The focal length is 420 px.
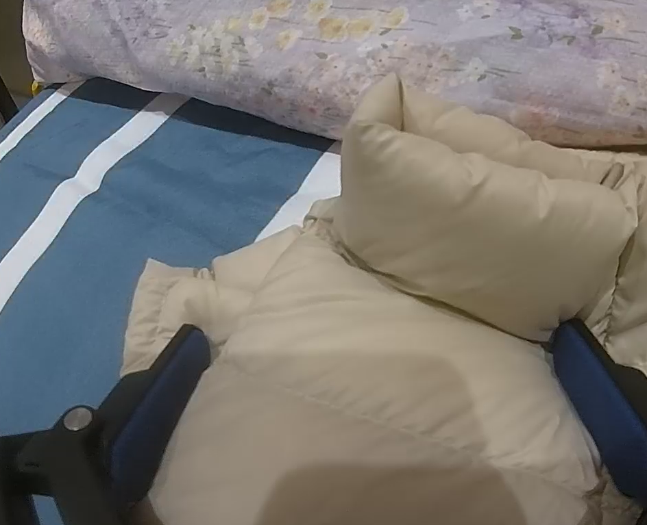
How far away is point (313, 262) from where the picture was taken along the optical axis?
0.120 meters

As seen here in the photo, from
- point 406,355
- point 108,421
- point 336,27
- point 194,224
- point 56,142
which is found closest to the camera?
point 108,421

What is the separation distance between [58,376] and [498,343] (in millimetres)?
159

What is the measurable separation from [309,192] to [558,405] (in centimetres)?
12.2

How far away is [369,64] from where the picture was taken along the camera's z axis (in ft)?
0.474

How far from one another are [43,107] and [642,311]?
0.379 metres

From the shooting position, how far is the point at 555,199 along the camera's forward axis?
8.1 cm

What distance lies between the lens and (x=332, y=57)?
0.151 metres

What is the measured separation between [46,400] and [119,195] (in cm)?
10.3

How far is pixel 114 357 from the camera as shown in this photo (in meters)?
0.143

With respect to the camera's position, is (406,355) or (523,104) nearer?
(406,355)

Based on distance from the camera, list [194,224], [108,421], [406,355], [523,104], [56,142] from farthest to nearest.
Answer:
[56,142], [194,224], [523,104], [406,355], [108,421]

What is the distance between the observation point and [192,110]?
8.67 inches

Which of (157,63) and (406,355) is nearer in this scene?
(406,355)

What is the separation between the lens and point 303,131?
0.608 ft

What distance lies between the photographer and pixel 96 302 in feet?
0.517

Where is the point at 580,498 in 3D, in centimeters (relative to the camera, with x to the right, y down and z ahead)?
(5.5, 5.6, 7.2)

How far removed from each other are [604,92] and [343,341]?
0.112 meters

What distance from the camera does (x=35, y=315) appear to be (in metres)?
0.159

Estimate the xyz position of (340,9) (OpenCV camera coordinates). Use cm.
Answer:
(0.4, -10.0, 14.7)

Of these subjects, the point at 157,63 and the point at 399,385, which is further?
the point at 157,63

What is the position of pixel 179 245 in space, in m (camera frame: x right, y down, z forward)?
(-0.059, -0.006, 0.167)

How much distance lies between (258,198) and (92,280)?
0.270 feet
